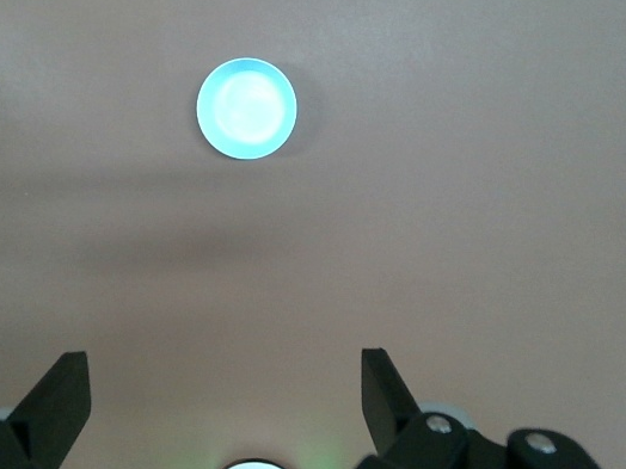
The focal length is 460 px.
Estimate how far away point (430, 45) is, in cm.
56.3
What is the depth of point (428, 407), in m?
0.65
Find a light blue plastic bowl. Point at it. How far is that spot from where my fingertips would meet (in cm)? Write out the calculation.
Where the fingertips would meet: pixel (225, 357), depth: about 16.4 cm
Light blue plastic bowl: pixel (246, 98), depth: about 58.4 cm
Forward = object depth - fingertip depth = 58.4 - 16.4 = 42.0 cm
Right of the fingertips: about -0.1 cm
Down from the fingertips: about -17.4 cm
Straight-line distance = sqrt(forward^2 + right^2 + down^2) = sqrt(42.0^2 + (-0.1)^2 + (-17.4)^2) = 45.5 cm
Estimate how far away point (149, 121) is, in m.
0.60
